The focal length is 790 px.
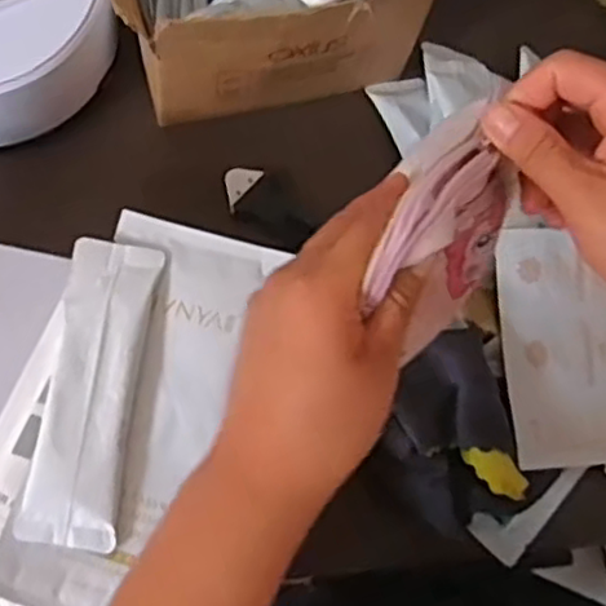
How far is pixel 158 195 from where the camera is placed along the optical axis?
587 millimetres

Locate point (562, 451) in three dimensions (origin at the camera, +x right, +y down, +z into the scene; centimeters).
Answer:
(16.6, 9.2, 56.0)

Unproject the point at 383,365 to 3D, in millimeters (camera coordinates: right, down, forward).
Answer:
(29, 22, 314)

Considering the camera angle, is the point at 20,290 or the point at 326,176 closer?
the point at 20,290

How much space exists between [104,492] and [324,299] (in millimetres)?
184

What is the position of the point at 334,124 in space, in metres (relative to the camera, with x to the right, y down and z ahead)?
(0.024, -0.143, 0.624)

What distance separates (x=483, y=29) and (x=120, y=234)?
448 millimetres

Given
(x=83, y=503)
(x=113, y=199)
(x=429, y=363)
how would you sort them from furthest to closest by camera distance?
(x=113, y=199), (x=429, y=363), (x=83, y=503)

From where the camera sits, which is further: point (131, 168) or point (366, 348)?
point (131, 168)

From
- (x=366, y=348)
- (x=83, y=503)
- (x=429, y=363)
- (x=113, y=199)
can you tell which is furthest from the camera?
(x=113, y=199)

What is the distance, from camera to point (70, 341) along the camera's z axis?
431 millimetres

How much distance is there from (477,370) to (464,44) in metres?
0.360

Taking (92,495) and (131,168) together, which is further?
(131,168)

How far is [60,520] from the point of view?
0.414 meters

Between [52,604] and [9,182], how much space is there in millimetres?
296

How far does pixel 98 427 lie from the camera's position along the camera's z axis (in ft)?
1.380

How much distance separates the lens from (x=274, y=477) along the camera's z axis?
300 millimetres

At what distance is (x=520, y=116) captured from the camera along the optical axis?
34.0cm

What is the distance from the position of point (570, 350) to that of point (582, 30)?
12.25 inches

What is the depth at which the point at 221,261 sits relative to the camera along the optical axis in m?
0.461

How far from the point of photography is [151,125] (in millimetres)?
601

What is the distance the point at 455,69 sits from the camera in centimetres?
60.7

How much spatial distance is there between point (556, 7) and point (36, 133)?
46.8cm
